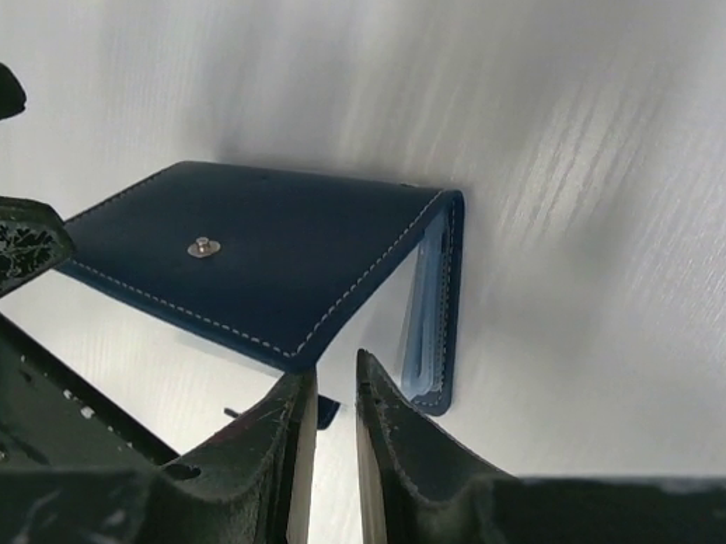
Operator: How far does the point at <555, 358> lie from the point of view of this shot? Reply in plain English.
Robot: Somewhere near 16.3 cm.
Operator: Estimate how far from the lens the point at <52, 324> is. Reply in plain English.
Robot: It's roughly 30.3 cm from the lens.
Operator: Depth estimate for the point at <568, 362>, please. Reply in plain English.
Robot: 16.1 cm, roughly.
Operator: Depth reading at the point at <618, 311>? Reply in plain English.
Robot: Depth: 15.2 cm.
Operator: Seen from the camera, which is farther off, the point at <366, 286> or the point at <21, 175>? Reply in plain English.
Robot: My answer is the point at <21, 175>.
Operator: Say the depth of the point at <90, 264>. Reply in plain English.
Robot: Maybe 15.1 cm.
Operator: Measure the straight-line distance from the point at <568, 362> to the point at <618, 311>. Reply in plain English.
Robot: About 2.1 cm, straight-line.
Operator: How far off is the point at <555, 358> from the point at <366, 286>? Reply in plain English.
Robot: About 6.9 cm, straight-line.
